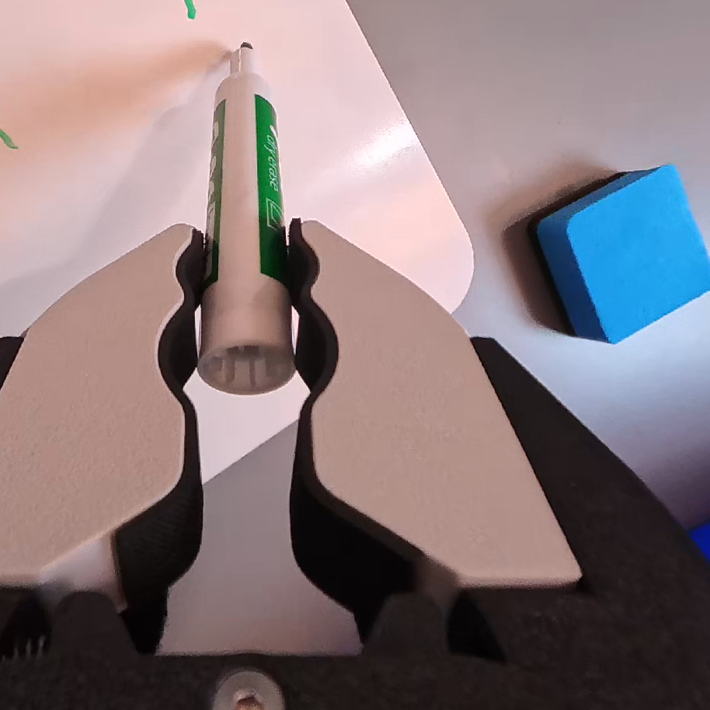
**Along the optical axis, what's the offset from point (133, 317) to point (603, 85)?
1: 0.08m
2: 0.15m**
2

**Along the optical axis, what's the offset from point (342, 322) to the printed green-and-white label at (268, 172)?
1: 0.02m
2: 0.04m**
2

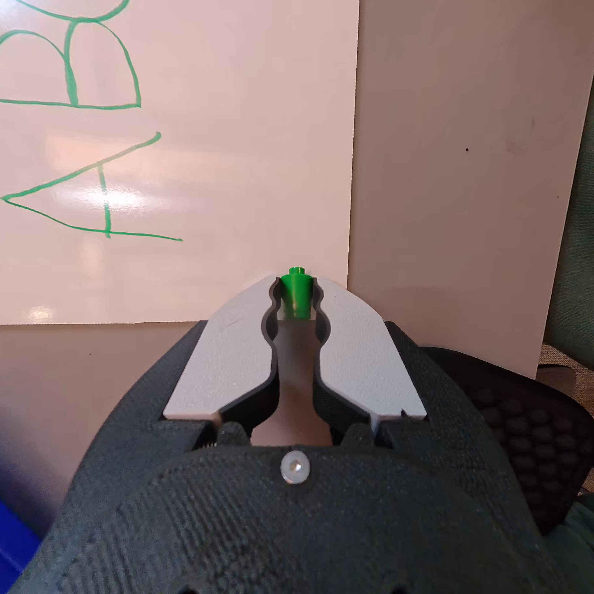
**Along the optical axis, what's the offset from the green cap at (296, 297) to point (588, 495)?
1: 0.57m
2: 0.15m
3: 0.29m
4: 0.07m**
4

